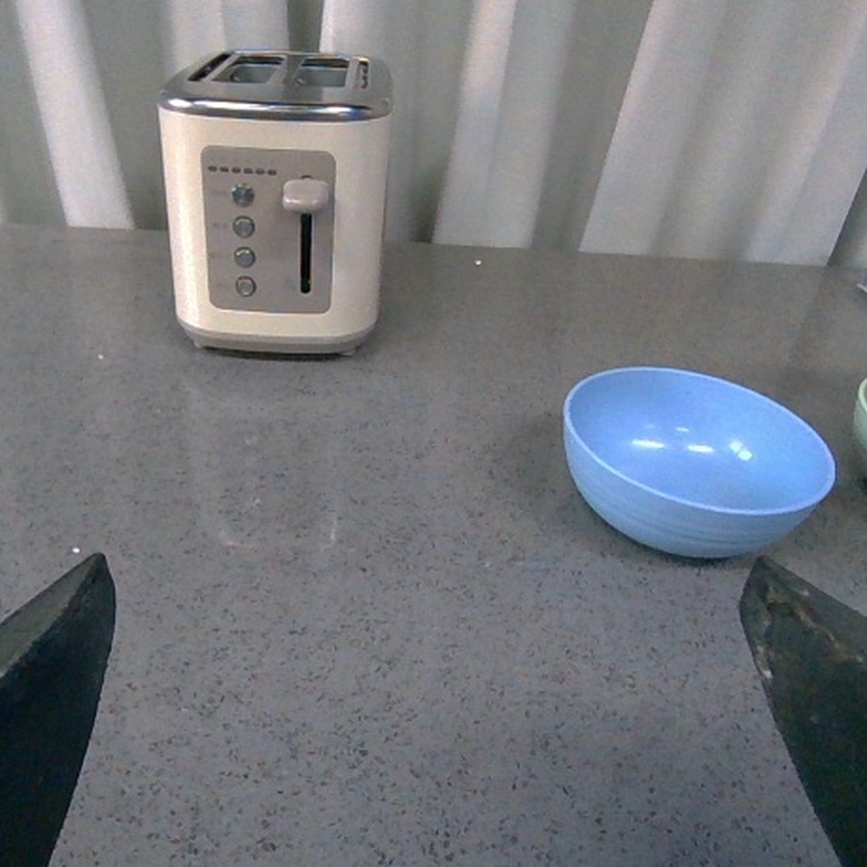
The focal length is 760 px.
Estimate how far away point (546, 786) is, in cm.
27.4
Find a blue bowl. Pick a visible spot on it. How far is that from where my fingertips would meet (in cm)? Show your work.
Where the fingertips would meet: pixel (416, 583), depth ≈ 10.2 cm
Blue bowl: pixel (688, 461), depth ≈ 43.7 cm
Forward = object depth − fingertip depth = 43.7 − 10.2 = 33.5 cm
Right of the fingertips ≈ 18.8 cm
Down from the fingertips ≈ 0.0 cm
Straight-line distance = √(forward² + right² + down²) = √(33.5² + 18.8² + 0.0²) = 38.4 cm
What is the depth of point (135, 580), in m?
0.36
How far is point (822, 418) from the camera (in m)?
0.51
